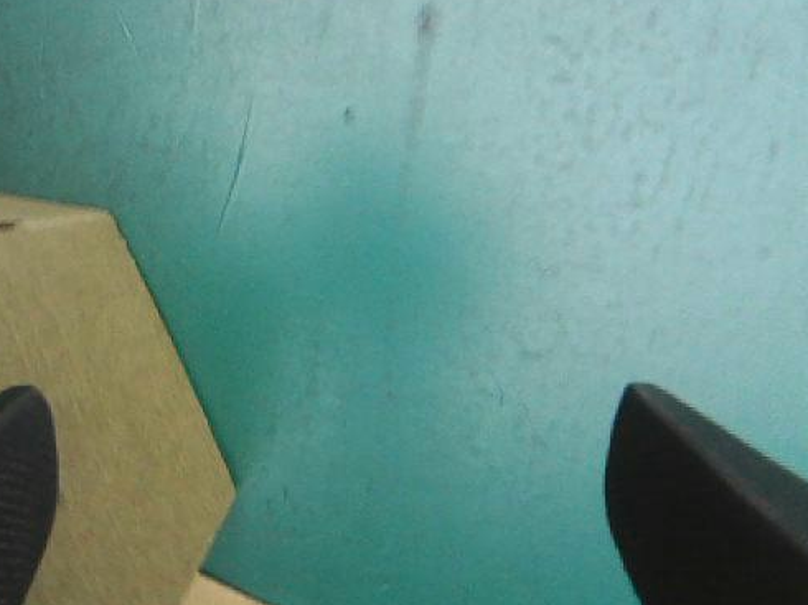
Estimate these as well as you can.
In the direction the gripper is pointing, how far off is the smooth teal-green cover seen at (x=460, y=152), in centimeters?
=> roughly 14.4 cm
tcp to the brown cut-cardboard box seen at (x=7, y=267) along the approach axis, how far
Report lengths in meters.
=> roughly 0.067 m
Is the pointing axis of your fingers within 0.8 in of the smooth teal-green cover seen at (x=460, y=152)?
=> nope
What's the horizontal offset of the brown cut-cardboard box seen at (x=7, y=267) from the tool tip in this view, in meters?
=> left by 0.072 m
